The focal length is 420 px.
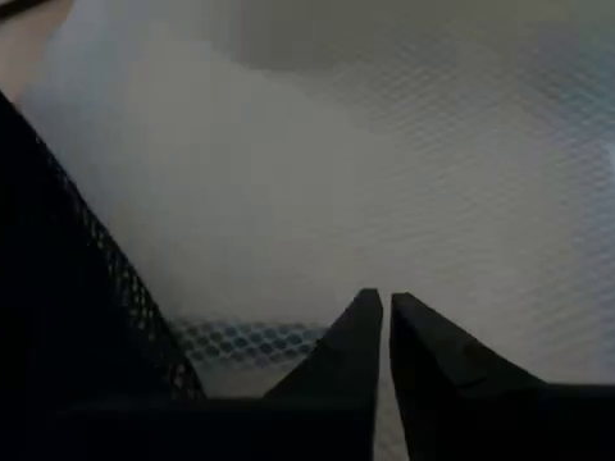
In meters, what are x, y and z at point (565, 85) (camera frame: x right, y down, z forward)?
(0.105, -0.059, 0.160)

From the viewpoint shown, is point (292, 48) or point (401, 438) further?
point (292, 48)

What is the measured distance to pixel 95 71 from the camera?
201 millimetres

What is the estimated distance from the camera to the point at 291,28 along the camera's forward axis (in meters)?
0.197

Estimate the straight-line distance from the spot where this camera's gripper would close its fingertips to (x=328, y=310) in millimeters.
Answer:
28

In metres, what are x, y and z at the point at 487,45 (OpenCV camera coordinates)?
(0.078, -0.081, 0.175)

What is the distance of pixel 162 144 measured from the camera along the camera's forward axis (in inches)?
6.89

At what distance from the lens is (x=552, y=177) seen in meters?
0.143

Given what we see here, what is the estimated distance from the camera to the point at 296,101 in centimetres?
17.6

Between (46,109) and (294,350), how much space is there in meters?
0.160

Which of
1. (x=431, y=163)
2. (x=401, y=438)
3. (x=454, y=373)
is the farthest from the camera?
(x=431, y=163)

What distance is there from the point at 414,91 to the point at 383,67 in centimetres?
1.9

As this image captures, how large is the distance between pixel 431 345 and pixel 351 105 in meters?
0.124

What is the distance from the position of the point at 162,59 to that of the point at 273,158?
0.273 ft

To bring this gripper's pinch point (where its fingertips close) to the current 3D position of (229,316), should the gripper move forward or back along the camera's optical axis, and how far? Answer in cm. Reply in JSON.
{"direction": "forward", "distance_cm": 2.9}

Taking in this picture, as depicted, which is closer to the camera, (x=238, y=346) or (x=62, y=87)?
(x=238, y=346)

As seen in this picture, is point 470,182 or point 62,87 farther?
point 62,87

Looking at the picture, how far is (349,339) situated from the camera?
0.072m

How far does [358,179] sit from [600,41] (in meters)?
0.123

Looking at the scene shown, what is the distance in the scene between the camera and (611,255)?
0.127 metres

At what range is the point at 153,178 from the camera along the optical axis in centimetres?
16.8

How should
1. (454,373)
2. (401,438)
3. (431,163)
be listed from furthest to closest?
(431,163)
(401,438)
(454,373)

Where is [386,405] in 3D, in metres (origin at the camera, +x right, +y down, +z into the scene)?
(0.023, 0.050, 0.117)

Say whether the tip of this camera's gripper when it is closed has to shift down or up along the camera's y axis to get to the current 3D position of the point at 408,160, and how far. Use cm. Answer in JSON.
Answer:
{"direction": "up", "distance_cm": 4.6}

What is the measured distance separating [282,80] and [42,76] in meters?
0.118

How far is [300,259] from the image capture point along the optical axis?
0.469 feet

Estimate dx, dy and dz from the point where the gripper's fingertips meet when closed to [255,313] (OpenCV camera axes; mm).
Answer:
(-34, 7, 28)
